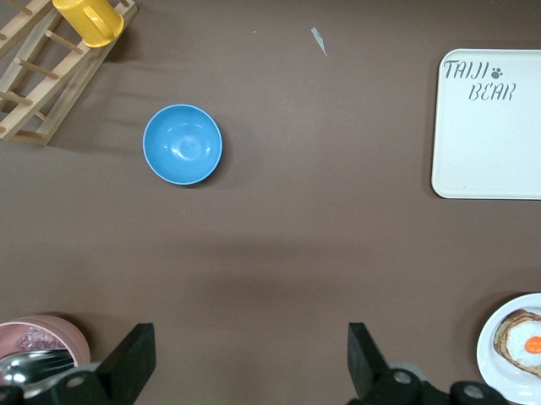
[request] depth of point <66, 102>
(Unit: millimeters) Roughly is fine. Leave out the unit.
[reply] 580
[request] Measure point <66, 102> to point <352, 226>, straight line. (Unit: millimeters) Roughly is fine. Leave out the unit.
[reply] 567
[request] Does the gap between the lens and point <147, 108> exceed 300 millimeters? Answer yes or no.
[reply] yes
